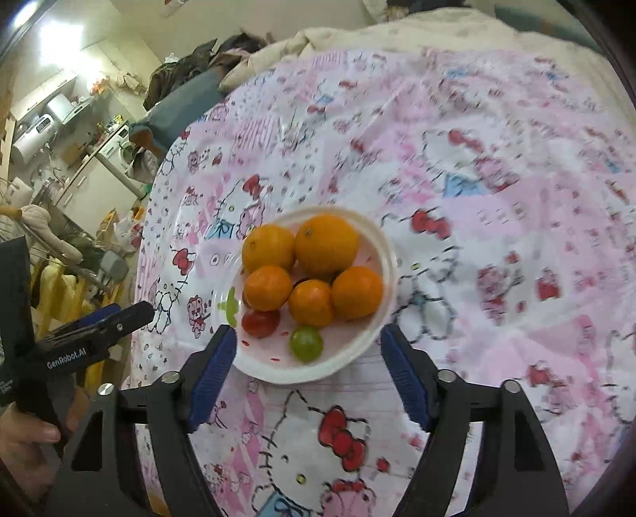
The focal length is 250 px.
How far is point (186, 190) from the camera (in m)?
0.425
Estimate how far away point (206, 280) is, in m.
0.297
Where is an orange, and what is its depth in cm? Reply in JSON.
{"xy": [356, 289], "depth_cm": 18.8}
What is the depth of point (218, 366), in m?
0.090
